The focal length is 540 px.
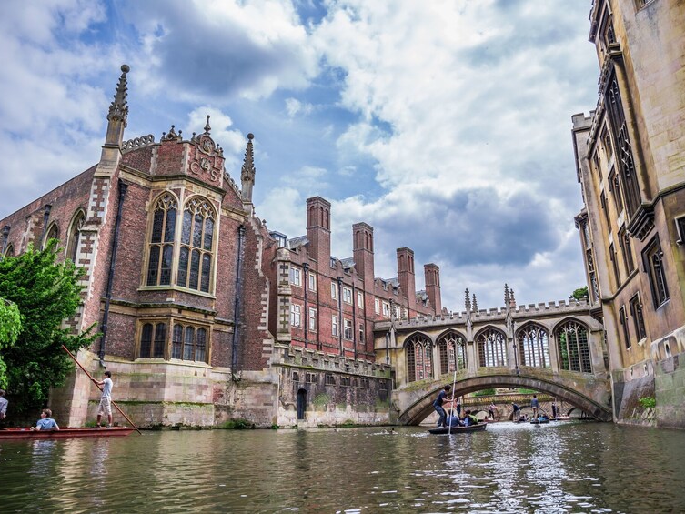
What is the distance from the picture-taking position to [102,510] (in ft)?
14.3

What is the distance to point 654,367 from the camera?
16.7 meters

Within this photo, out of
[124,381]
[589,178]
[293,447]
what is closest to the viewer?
[293,447]

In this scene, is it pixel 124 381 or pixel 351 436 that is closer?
pixel 351 436

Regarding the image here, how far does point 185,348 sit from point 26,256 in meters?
8.75

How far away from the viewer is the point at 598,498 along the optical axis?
459 cm

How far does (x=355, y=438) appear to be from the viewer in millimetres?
16387

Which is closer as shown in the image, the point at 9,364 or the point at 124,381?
the point at 9,364

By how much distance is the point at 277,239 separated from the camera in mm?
42224

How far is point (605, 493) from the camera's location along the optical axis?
4795 millimetres

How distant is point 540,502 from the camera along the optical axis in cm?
447

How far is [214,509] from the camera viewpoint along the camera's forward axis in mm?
4396

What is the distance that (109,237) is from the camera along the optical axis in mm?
24195

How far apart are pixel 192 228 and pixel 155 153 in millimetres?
4282

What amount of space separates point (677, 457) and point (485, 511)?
16.6 feet

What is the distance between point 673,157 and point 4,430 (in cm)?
1894

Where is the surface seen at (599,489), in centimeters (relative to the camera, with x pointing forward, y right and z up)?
(501, 239, -217)

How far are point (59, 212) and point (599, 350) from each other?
107 feet

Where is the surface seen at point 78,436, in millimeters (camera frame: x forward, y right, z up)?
(15109, -7309, -4968)

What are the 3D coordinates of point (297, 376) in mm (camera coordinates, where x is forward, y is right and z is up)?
(29094, -2389, -6394)

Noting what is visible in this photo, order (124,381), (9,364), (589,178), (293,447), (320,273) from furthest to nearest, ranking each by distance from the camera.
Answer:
(320,273)
(589,178)
(124,381)
(9,364)
(293,447)

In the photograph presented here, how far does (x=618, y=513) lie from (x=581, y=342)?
36281 mm
